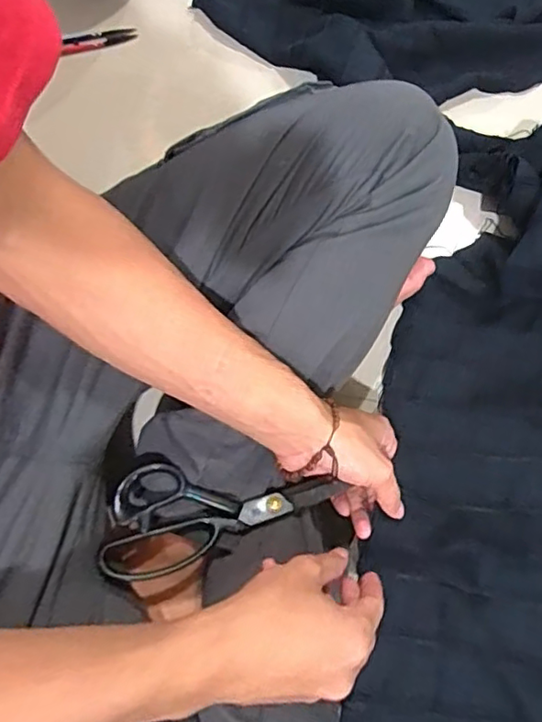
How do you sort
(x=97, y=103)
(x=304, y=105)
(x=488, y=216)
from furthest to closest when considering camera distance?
(x=97, y=103) → (x=488, y=216) → (x=304, y=105)

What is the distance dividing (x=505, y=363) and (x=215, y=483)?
11.52 inches

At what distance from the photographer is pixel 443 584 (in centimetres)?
53.5

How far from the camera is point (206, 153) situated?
46.4 centimetres

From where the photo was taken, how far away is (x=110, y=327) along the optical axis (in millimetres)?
407

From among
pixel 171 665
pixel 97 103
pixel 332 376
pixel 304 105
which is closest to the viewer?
pixel 171 665

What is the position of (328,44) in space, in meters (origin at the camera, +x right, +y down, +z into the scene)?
(0.066, -0.387, 0.622)

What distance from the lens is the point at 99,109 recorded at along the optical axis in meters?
0.731

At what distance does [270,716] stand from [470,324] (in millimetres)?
350

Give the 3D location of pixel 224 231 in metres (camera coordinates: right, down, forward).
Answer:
(-0.033, -0.107, 0.449)

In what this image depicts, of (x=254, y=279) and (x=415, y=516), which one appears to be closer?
(x=254, y=279)

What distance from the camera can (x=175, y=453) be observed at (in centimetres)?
50.4

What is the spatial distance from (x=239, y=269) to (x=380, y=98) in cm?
17.5

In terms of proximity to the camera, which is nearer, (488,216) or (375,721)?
(375,721)

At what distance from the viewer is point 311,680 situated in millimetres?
402

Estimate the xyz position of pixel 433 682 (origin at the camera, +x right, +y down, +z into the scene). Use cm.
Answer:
(14.4, 25.5, 52.4)

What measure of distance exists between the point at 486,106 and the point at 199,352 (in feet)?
1.599

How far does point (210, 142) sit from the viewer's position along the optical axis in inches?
18.27

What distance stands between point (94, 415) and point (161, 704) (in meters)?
0.187

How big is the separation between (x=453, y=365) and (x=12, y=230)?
400mm

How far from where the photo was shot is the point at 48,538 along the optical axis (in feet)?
1.495

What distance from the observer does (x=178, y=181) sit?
0.468 meters
